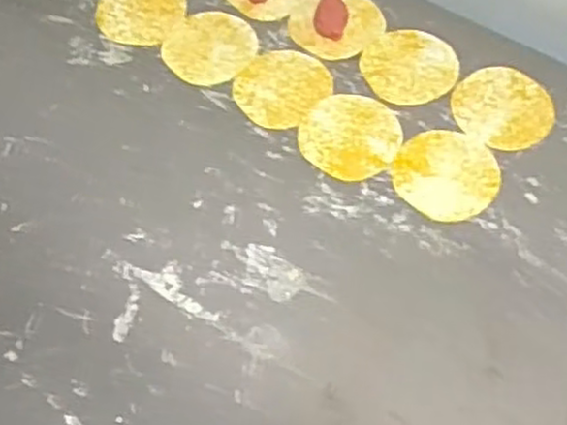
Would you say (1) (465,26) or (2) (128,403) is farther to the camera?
(1) (465,26)

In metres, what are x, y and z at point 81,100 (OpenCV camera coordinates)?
(-0.173, -0.096, 0.639)

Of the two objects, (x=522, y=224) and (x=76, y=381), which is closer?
(x=76, y=381)

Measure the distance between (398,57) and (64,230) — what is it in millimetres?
322

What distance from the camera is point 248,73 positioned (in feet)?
2.151

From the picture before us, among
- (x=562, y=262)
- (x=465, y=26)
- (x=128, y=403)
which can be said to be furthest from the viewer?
(x=465, y=26)

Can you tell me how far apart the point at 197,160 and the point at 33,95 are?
6.21 inches

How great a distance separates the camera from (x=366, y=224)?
1.907 feet

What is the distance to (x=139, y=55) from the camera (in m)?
0.668

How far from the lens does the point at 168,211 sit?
1.914ft

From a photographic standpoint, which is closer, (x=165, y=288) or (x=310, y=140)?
(x=165, y=288)

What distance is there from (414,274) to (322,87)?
0.618ft

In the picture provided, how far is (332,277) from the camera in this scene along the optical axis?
0.557m

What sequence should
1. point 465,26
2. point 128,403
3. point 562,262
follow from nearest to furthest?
point 128,403
point 562,262
point 465,26

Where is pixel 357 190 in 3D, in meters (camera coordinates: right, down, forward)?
(0.058, -0.018, 0.597)

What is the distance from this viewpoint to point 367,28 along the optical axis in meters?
0.689

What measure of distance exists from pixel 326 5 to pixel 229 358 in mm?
337

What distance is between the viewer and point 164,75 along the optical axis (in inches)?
25.82

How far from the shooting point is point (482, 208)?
23.12 inches

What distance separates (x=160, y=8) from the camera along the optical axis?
693 mm

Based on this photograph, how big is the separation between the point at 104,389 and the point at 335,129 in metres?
0.277

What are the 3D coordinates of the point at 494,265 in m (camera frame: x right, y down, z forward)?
(0.157, 0.040, 0.564)

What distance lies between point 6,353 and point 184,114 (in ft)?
0.789
